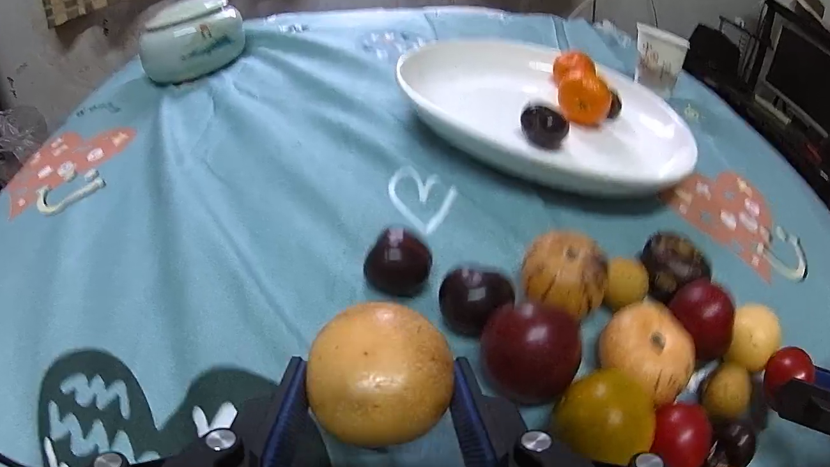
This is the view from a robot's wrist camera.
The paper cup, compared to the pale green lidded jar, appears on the right side in the image.
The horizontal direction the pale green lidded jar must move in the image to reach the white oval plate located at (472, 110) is right.
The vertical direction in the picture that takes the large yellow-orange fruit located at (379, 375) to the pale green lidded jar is up.
